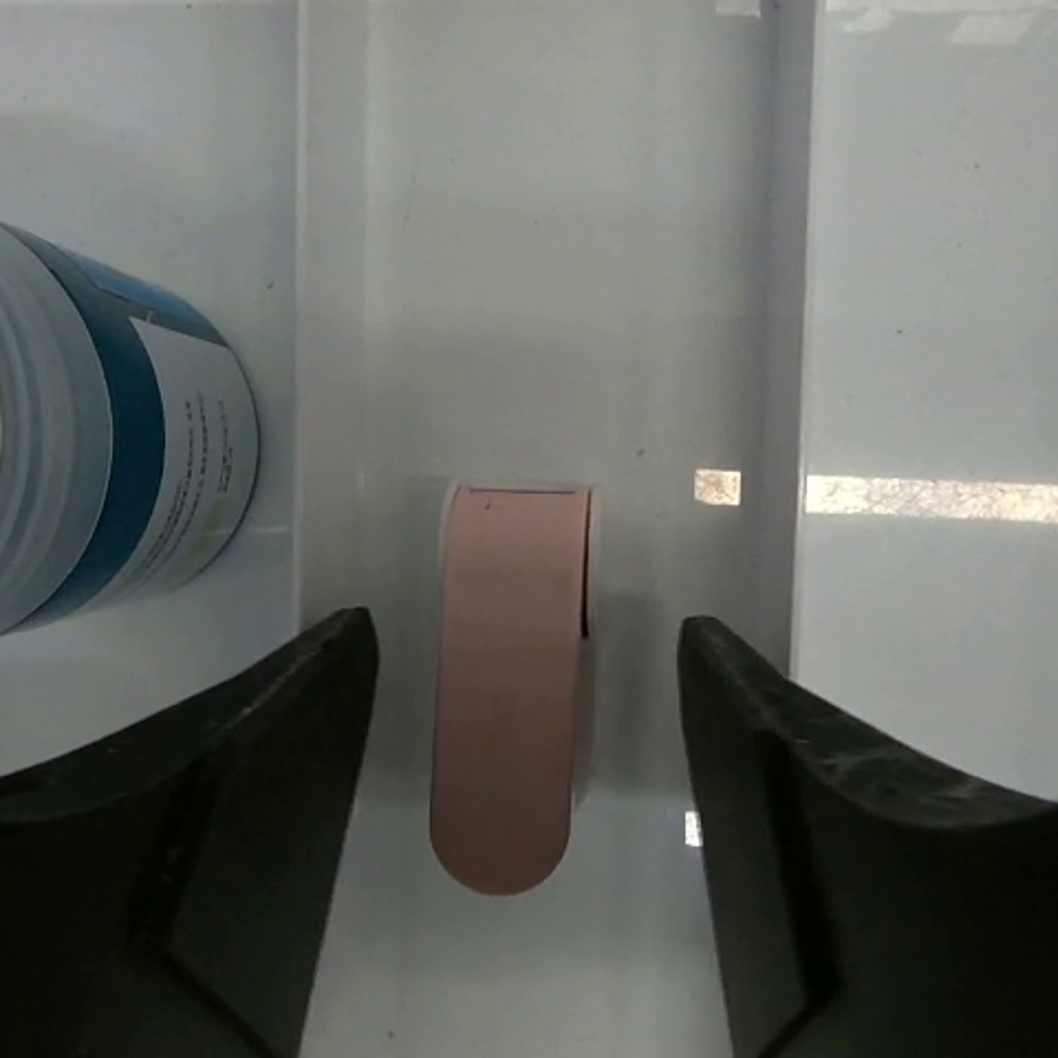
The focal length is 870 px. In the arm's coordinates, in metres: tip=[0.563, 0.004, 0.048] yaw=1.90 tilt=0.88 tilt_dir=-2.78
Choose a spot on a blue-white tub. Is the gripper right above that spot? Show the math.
Blue-white tub: at (45, 463)
Spot straight below the gripper: (523, 634)
Offset right in the image ~ -0.055 m
Offset up in the image ~ 0.026 m
Image right, in the arm's axes = (cos(yaw), sin(yaw)) = (cos(1.90), sin(1.90)) = (-0.323, 0.946)
Image up, in the arm's axes = (-sin(yaw), cos(yaw)) = (-0.946, -0.323)
Move = offset right * image right + offset up * image up = -0.055 * (-0.323, 0.946) + 0.026 * (-0.946, -0.323) = (-0.007, -0.060) m
Goal = tip + move = (0.563, 0.004) + (-0.007, -0.060) = (0.556, -0.056) m
Distance to move = sqrt((-0.007)**2 + (-0.060)**2) = 0.060 m
Lined up (within 0.02 m)? 0.060 >= 0.02, so no
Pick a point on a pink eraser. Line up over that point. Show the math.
Pink eraser: at (510, 706)
Spot straight below the gripper: (523, 634)
Offset right in the image ~ -0.001 m
Offset up in the image ~ -0.009 m
Image right, in the arm's axes = (cos(yaw), sin(yaw)) = (cos(1.90), sin(1.90)) = (-0.323, 0.946)
Image up, in the arm's axes = (-sin(yaw), cos(yaw)) = (-0.946, -0.323)
Move = offset right * image right + offset up * image up = -0.001 * (-0.323, 0.946) + (-0.009) * (-0.946, -0.323) = (0.009, 0.002) m
Goal = tip + move = (0.563, 0.004) + (0.009, 0.002) = (0.572, 0.006) m
Distance to move = sqrt(0.009**2 + 0.002**2) = 0.009 m
Lined up before the move (within 0.02 m)? 0.009 < 0.02, so yes
